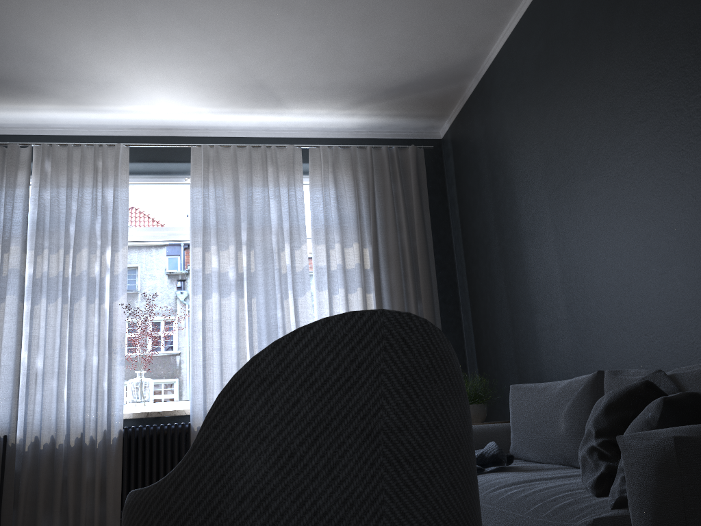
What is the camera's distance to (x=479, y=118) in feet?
14.2

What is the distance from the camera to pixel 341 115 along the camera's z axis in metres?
4.75

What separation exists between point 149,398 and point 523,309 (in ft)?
8.58

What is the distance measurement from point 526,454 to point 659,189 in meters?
1.33

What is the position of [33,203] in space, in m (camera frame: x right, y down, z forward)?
(-2.24, -0.49, 4.30)

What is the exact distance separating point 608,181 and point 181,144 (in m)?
3.08

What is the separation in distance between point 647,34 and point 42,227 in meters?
3.85

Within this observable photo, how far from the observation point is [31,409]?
12.9ft

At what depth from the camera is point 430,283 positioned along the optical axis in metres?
4.59

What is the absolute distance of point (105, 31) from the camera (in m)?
3.59

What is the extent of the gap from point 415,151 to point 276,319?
1.74m

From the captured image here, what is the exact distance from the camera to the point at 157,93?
427 centimetres

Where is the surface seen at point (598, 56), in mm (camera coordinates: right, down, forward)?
(1175, -1023, 2873)

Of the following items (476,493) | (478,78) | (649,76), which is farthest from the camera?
(478,78)

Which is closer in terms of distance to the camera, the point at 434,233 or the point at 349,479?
the point at 349,479

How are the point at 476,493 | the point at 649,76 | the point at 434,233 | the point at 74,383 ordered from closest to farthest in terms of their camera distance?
the point at 476,493
the point at 649,76
the point at 74,383
the point at 434,233

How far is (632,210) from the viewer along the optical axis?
8.71ft

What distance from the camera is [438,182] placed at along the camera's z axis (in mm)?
5045

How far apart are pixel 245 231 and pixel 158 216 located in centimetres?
82

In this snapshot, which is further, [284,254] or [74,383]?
[284,254]

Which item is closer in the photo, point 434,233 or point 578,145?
point 578,145

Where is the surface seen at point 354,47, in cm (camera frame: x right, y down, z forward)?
(2, -145, 391)

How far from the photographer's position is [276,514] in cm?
83
